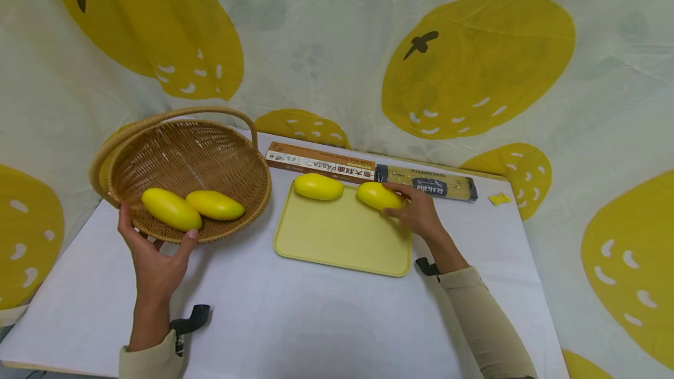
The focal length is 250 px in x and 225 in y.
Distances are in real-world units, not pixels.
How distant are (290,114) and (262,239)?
34.5cm

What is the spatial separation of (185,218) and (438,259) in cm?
49.7

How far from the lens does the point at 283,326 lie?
44.8 cm

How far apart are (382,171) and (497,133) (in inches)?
11.48

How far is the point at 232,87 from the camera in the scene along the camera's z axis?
0.567m

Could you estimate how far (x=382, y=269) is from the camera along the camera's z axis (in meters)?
0.526

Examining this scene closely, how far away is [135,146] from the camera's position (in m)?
0.474

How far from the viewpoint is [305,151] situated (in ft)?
2.092

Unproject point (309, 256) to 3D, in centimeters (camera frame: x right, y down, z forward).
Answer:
(-4.6, 15.9, 51.9)

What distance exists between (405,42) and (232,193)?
0.487 meters

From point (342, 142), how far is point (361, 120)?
0.364 feet

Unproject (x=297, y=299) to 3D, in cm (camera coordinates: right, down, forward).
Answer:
(-6.4, 23.4, 46.9)

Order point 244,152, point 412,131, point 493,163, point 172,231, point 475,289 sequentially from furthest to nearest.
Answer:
point 493,163
point 412,131
point 244,152
point 172,231
point 475,289

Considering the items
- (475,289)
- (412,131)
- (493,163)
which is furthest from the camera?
(493,163)

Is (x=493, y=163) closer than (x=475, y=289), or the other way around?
(x=475, y=289)

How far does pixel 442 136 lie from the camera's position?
0.620 meters

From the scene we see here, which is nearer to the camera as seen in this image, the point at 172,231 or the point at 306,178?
the point at 172,231

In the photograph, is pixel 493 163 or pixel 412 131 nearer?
pixel 412 131

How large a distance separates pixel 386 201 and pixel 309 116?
0.299 m

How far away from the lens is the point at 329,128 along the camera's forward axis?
649 mm

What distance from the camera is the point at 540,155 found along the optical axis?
24.13 inches

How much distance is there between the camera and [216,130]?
0.553 metres

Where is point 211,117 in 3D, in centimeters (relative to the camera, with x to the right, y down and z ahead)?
(-33.8, -22.5, 69.9)
